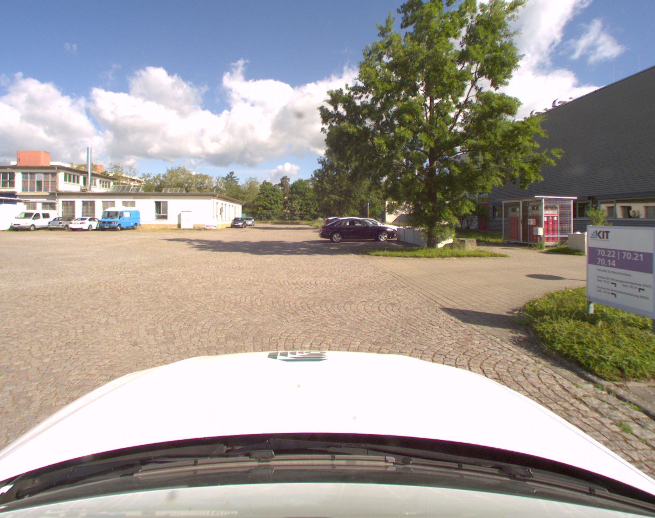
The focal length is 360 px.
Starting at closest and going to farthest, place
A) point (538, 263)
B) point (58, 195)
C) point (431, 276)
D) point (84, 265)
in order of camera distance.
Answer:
1. point (431, 276)
2. point (84, 265)
3. point (538, 263)
4. point (58, 195)

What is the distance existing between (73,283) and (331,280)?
599cm

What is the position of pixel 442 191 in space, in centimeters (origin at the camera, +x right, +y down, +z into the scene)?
(426, -257, 1375)

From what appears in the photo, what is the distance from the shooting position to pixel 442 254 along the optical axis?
13503 millimetres

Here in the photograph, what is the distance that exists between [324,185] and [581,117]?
25295 mm

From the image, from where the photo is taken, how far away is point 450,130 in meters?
14.7

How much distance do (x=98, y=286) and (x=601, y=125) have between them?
2618 centimetres

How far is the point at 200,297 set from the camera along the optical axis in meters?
6.77

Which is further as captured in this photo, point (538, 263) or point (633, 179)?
point (633, 179)

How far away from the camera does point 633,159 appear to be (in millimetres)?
19777

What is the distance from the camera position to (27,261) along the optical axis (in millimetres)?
11607

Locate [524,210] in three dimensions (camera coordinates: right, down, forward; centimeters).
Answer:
(944, -238, 1827)

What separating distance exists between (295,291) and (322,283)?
126 centimetres

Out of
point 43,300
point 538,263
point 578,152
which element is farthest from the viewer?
point 578,152

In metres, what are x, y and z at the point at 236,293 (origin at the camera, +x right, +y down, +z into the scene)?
(-1.87, 0.67, 7.17)

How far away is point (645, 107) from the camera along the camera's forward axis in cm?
1886

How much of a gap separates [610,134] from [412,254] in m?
15.9

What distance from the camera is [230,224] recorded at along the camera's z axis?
52.0 metres

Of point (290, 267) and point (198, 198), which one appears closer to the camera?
point (290, 267)

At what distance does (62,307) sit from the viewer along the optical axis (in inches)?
232

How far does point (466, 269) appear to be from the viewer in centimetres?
1066

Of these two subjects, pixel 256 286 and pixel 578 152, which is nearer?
pixel 256 286

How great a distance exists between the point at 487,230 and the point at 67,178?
4621 cm
